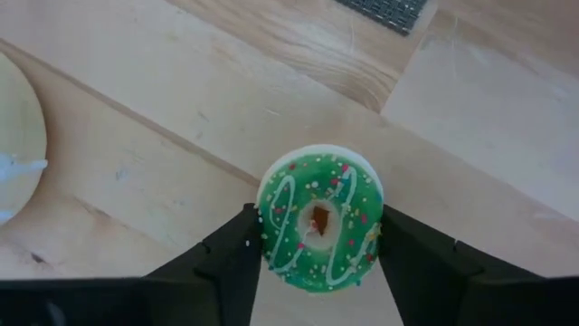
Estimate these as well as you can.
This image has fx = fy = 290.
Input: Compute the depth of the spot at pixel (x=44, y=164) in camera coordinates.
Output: Roughly 11.1 cm.
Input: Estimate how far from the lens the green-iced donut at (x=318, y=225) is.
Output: Roughly 9.6 cm.
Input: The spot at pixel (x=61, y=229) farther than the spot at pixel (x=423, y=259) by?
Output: Roughly 5.0 cm.
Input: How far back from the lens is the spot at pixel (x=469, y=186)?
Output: Roughly 10.9 cm.
